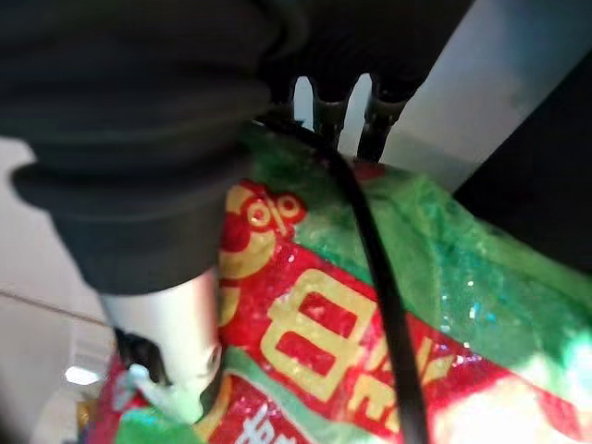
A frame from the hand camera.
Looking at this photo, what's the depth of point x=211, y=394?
7 cm.
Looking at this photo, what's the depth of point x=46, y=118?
4 cm.
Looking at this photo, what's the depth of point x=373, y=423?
7 cm.
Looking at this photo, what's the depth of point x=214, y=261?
7 cm.
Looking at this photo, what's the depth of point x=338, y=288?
8 cm.
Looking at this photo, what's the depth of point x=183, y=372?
7 cm.
